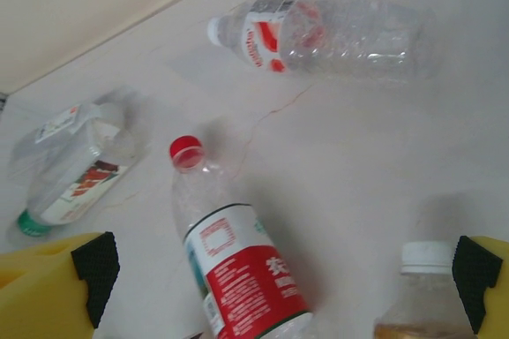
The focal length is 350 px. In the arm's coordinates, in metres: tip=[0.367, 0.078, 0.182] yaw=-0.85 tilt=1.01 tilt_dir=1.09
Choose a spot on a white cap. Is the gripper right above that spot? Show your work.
White cap: pixel (422, 257)
Where the gripper would land: (398, 273)
Offset right in the picture ~ 0.014 m
Offset up in the picture ~ 0.007 m
Picture right, in the arm's axes = (cos(yaw), sin(yaw)) = (cos(-0.85), sin(-0.85)) = (0.660, -0.751)
Picture up, in the arm's axes = (-sin(yaw), cos(yaw)) = (0.751, 0.660)
Move = offset right * picture right + offset up * picture up = 0.014 * (0.660, -0.751) + 0.007 * (0.751, 0.660) = (0.014, -0.006) m
Goal = tip + move = (0.367, 0.078) + (0.014, -0.006) = (0.381, 0.072) m
Length of the move = sqrt(0.014**2 + (-0.006)**2) = 0.015 m
Lined up (within 0.02 m)? 0.015 < 0.02, so yes
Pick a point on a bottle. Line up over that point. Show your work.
Bottle: pixel (251, 297)
Where the gripper would land: (398, 273)
Offset right in the picture ~ -0.089 m
Offset up in the picture ~ -0.014 m
Picture right, in the arm's axes = (cos(yaw), sin(yaw)) = (cos(-0.85), sin(-0.85)) = (0.660, -0.751)
Picture up, in the arm's axes = (-sin(yaw), cos(yaw)) = (0.751, 0.660)
Move = offset right * picture right + offset up * picture up = -0.089 * (0.660, -0.751) + (-0.014) * (0.751, 0.660) = (-0.069, 0.058) m
Goal = tip + move = (0.367, 0.078) + (-0.069, 0.058) = (0.298, 0.136) m
Length of the move = sqrt((-0.069)**2 + 0.058**2) = 0.090 m
Lined up already (within 0.02 m)? 0.090 >= 0.02, so no
